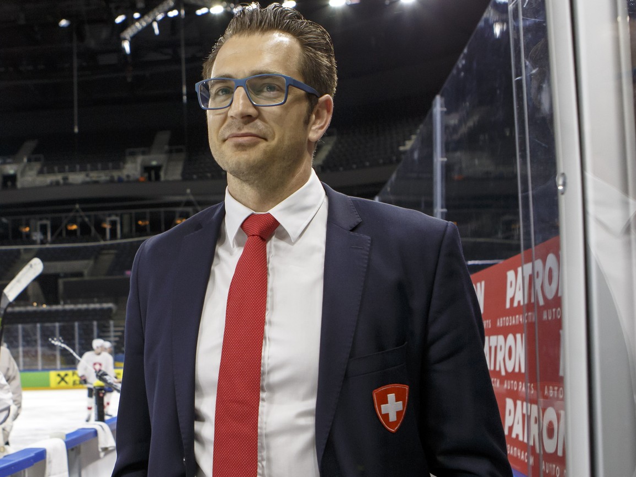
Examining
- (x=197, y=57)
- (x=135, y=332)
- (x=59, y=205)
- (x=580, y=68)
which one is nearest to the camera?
(x=580, y=68)

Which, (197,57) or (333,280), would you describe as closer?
(333,280)

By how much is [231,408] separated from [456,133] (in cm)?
244

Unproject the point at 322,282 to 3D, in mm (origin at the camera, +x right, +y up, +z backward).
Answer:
(7, -70, -1107)

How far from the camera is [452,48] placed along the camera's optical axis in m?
15.7

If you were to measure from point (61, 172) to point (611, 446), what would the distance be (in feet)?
76.7

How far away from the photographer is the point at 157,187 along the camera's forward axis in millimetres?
21074

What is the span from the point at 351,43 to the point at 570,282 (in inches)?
667

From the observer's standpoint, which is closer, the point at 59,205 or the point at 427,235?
the point at 427,235

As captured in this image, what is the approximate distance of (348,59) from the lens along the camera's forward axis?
17.8 m

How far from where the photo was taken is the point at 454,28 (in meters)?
14.9

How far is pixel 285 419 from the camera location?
1.02 m

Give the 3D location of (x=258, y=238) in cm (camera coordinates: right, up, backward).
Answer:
(-10, 0, -114)

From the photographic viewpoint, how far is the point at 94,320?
58.7 feet

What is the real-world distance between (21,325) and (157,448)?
1620 centimetres

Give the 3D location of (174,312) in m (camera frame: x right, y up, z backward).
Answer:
(-0.23, -0.12, -1.13)

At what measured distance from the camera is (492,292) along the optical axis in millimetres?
2643

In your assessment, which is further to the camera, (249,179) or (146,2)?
(146,2)

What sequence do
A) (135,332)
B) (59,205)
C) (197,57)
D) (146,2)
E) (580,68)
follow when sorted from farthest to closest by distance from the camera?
1. (59,205)
2. (197,57)
3. (146,2)
4. (135,332)
5. (580,68)

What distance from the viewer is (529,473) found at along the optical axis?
0.85 metres

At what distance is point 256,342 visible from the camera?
3.43 feet

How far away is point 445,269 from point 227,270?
365 mm

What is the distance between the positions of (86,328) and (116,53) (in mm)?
7790
